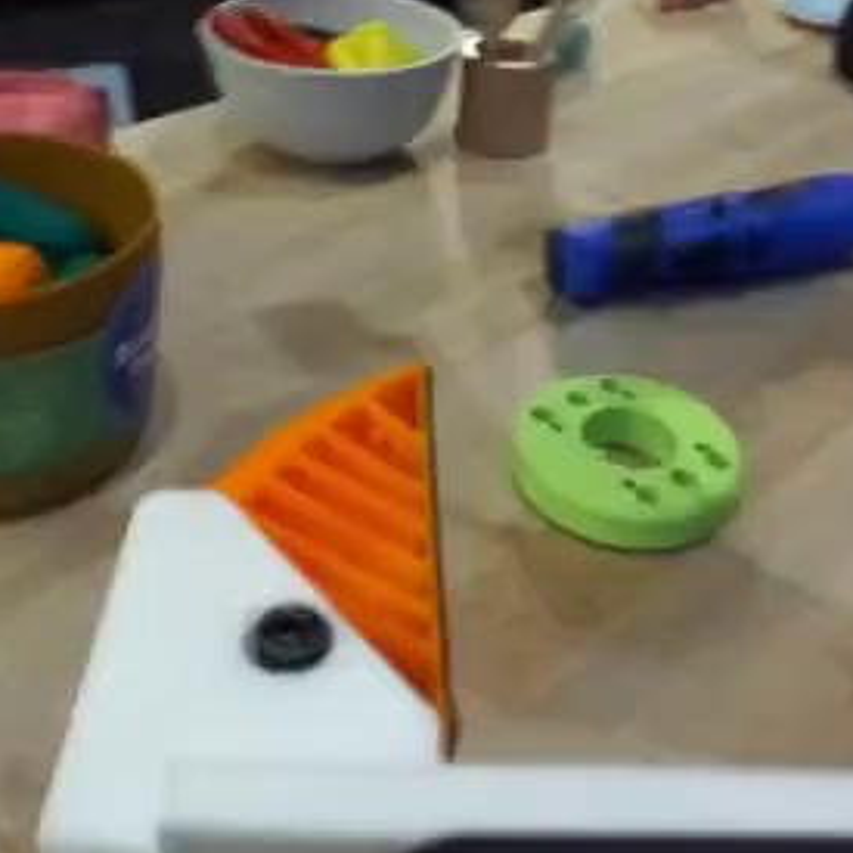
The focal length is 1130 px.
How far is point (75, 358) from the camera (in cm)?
38.0
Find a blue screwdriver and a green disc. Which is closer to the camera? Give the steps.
Blue screwdriver: pixel (798, 227), depth ≈ 56.9 cm
Green disc: pixel (628, 451), depth ≈ 45.9 cm
Depths: 45.9 < 56.9
Answer: green disc
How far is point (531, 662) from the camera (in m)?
0.372
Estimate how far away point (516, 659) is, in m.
0.373
